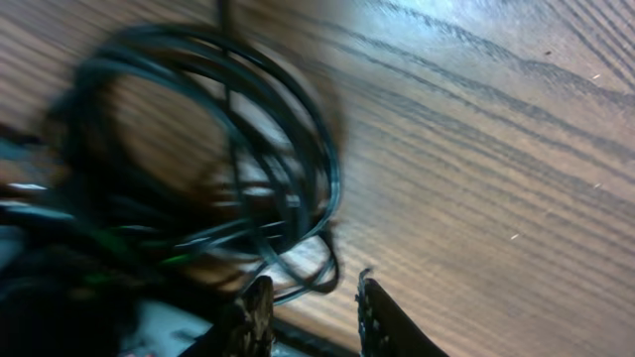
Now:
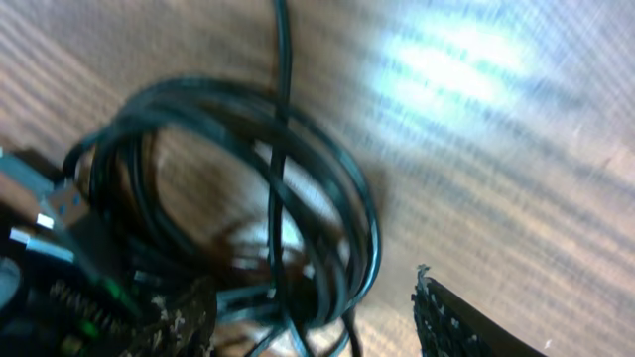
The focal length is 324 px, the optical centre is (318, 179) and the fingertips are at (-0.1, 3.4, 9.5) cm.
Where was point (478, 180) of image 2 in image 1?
[428, 89]
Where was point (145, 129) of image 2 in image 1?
[96, 84]
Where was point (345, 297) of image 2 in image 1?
[309, 215]
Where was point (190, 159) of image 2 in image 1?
[149, 109]
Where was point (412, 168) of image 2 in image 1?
[363, 84]
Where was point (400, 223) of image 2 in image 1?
[360, 142]
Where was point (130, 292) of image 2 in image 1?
[122, 241]
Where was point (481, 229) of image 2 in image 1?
[438, 138]
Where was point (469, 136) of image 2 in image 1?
[413, 44]
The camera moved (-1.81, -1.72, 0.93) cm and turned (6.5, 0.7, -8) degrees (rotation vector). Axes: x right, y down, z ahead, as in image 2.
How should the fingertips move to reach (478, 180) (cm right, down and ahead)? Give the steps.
Match in image 1: (428, 89)
Lens distortion: small
Without the rotation = (428, 89) rotated by (-6.5, -0.7, 8) degrees = (430, 143)
Shift in x = 430 - 478 = -48 px
Pixels from centre = 430 - 318 = 112 px
Depth = (focal length * move right - pixels from centre * move ahead) / shift = (324 * (-1.81) - 112 * 0.93) / (-48) = (-586.44 - 104.16) / (-48) = -690.6 / (-48) = 14.4 cm
Right of the camera = (x - centre x) * depth / focal length = (478 - 318) * 14.4 / 324 = 7.1 cm
Down from the camera = (y - centre y) * depth / focal length = (180 - 179) * 14.4 / 324 = 0.0 cm
Offset = (right, down, depth) - fingertips = (7.1, 0.0, 14.4) - (-0.1, 3.4, 9.5) = (7.2, -3.4, 4.9) cm
Between the fingers? no
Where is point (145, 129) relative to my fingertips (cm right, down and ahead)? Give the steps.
Match in image 1: (96, 84)
Lens distortion: small
Without the rotation = (96, 84) rotated by (-6.5, -0.7, 8) degrees = (110, 93)
Shift in y = 93 - 129 = -36 px
Pixels from centre = 93 - 179 = -86 px
Depth = (focal length * move down - pixels from centre * move ahead) / shift = (324 * (-1.72) - (-86) * 0.93) / (-36) = (-557.28 - (-79.98)) / (-36) = -477.3 / (-36) = 13.3 cm
Right of the camera = (x - centre x) * depth / focal length = (145 - 318) * 13.3 / 324 = -7.1 cm
Down from the camera = (y - centre y) * depth / focal length = (129 - 179) * 13.3 / 324 = -2.1 cm
Offset = (right, down, depth) - fingertips = (-7.1, -2.1, 13.3) - (-0.1, 3.4, 9.5) = (-7.0, -5.5, 3.8) cm
Between the fingers? no
